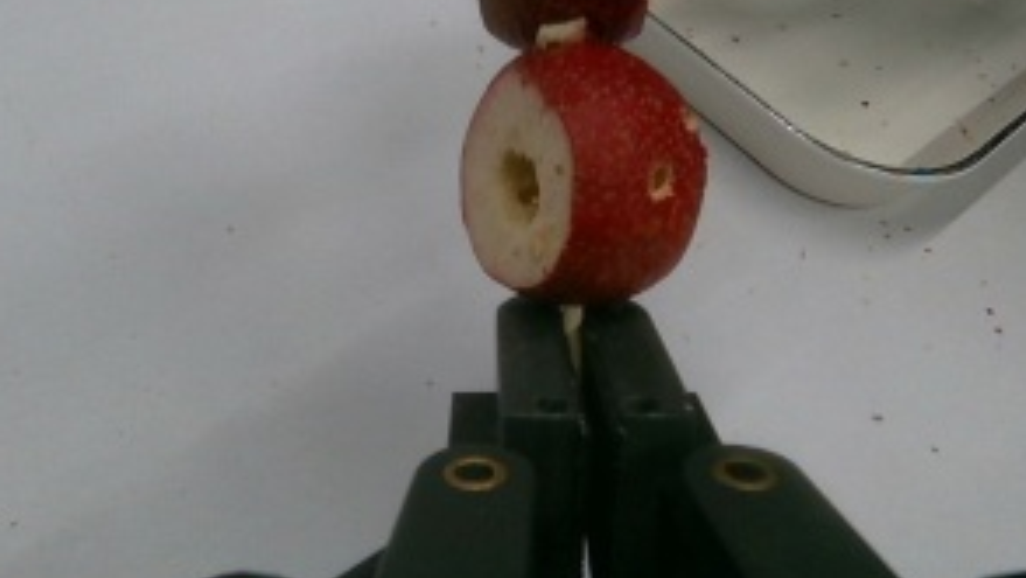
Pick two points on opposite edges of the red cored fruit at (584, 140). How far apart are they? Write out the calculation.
Real size ≈ 2.7 cm
Opposite edges: (584, 43), (584, 303)
Size in pixels = 303 - 43 = 260 px
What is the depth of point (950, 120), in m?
0.189
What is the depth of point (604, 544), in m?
0.074
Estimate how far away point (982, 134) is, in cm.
18.8
